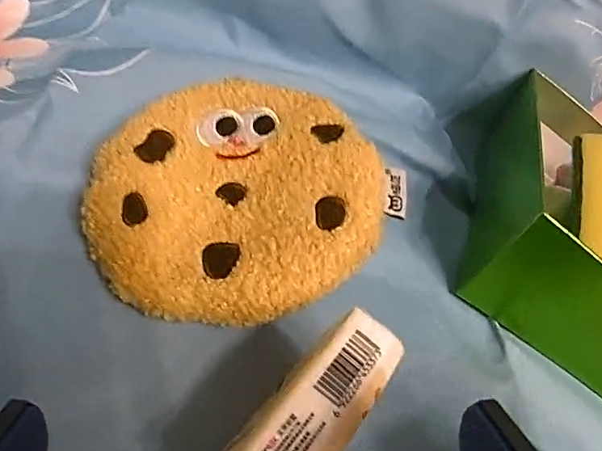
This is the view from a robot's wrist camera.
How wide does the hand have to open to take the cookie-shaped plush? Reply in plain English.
Around 4.6 inches, I'd say.

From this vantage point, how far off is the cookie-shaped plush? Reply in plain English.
I'd estimate 7.5 inches.

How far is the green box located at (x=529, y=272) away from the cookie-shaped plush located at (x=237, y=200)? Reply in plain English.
roughly 5.8 inches

